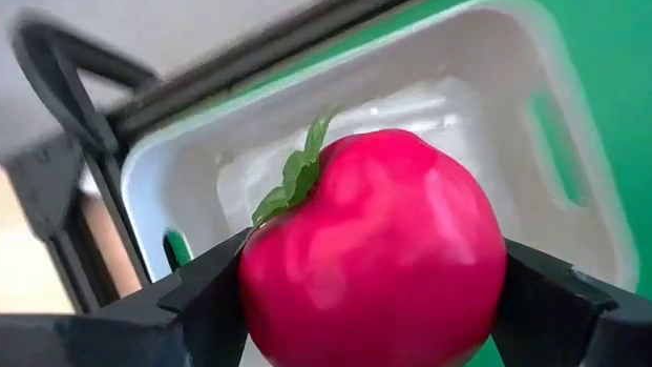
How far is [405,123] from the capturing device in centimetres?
21.5

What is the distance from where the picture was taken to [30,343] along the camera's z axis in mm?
35

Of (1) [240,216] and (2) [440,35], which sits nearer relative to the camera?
(2) [440,35]

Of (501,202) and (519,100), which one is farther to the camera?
(501,202)

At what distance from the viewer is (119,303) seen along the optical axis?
0.06 m

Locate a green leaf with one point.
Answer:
[298, 176]

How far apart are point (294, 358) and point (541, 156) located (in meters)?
0.15

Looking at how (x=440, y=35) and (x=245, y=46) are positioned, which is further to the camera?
(x=245, y=46)

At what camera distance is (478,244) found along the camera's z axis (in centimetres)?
7.1

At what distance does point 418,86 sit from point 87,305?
10.34 inches

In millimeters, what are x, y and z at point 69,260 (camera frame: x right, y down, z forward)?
(-175, 52, 232)

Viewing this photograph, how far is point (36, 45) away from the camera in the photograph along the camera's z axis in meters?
0.20

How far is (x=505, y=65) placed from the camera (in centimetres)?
15.9

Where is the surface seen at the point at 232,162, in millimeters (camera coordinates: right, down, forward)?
(-62, -14, 226)

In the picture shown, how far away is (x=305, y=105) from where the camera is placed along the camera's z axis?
0.18 m

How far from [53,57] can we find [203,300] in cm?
22.5

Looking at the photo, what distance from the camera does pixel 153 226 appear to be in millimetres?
164
